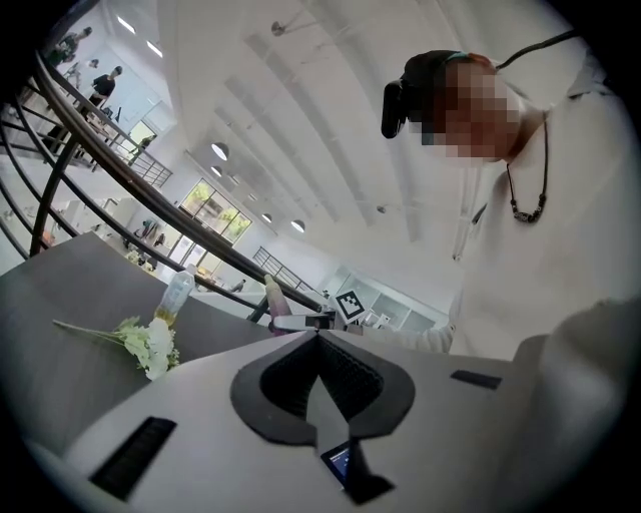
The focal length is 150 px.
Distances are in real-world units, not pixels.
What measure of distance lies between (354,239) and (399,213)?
1761 mm

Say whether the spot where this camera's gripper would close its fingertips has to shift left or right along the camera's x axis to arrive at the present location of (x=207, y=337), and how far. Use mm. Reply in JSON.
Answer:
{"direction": "left", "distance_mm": 401}

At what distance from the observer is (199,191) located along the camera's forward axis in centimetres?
494.9

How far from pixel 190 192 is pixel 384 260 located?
24.083ft

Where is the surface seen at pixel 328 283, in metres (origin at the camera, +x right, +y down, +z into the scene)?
(0.334, 0.907, 5.019)

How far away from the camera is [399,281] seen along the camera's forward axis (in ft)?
11.292

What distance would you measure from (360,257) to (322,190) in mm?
2283

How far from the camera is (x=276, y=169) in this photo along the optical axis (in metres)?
4.353

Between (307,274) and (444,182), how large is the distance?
447.7 cm

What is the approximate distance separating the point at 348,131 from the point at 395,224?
2.453m

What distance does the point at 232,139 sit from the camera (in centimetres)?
366.9

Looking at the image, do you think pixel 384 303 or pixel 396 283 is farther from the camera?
pixel 384 303

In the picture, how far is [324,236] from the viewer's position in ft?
17.963

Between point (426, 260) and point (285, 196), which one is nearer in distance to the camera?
point (426, 260)

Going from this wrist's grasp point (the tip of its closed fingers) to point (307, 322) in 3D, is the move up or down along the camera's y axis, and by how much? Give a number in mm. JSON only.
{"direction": "down", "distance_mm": 67}

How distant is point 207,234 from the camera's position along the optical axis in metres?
0.618

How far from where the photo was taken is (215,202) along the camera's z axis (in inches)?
220.19

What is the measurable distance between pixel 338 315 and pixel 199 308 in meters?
0.613

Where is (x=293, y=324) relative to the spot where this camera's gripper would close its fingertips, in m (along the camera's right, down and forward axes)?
(-0.051, 0.068, 0.144)

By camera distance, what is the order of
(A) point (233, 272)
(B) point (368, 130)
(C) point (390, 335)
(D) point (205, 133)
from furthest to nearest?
1. (A) point (233, 272)
2. (D) point (205, 133)
3. (B) point (368, 130)
4. (C) point (390, 335)

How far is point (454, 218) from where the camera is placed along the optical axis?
86.17 inches

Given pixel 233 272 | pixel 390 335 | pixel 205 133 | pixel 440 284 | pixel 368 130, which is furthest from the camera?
pixel 233 272

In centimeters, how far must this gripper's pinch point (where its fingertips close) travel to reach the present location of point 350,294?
22.5

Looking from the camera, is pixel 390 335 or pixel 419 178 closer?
pixel 390 335

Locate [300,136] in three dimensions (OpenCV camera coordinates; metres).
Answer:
(-0.386, -2.716, 2.921)

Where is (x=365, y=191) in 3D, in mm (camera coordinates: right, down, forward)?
(1136, -1553, 3419)

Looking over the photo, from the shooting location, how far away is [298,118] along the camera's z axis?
2.483 metres
